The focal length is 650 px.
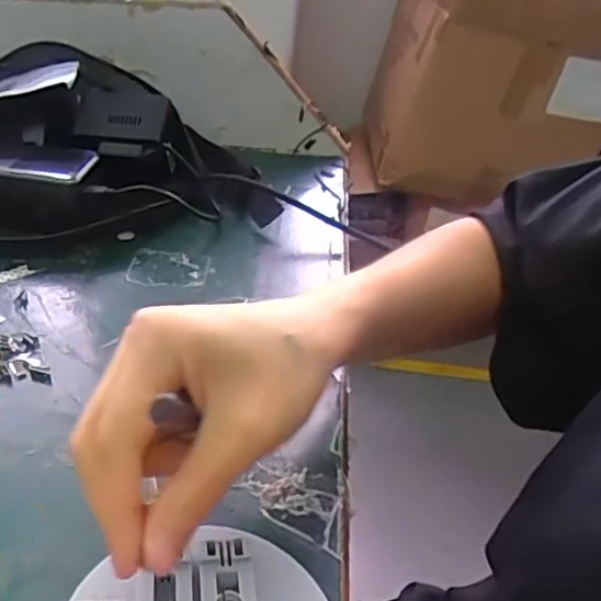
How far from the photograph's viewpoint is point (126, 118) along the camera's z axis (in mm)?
493

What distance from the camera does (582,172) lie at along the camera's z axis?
35.4 cm

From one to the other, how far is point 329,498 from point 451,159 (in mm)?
1207

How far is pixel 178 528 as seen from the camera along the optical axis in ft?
0.693

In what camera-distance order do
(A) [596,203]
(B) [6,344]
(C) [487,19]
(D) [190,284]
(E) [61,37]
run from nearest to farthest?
(A) [596,203]
(B) [6,344]
(D) [190,284]
(E) [61,37]
(C) [487,19]

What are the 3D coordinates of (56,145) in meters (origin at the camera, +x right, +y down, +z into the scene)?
(-0.195, -0.124, 0.490)

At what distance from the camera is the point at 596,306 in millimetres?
333

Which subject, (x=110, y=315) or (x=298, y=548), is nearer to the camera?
(x=298, y=548)

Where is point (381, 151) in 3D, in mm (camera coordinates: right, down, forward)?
(183, -354, 1567)

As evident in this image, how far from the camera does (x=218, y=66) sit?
59.2cm

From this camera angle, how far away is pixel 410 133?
4.533 feet

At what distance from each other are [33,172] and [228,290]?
0.169m

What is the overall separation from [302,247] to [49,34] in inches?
12.48

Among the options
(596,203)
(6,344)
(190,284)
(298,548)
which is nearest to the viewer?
(298,548)

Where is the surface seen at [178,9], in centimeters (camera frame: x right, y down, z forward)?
(-10.9, -25.8, 55.5)

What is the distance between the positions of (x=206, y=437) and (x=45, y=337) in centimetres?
20.4

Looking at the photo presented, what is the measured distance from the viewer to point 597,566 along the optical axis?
0.238 meters

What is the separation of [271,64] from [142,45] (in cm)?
12.1

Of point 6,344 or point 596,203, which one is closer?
point 596,203

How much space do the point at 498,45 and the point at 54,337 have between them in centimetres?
120.4

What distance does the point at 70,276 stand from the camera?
1.431 ft

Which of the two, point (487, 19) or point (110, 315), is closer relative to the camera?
point (110, 315)

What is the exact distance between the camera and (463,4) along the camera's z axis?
4.224 ft
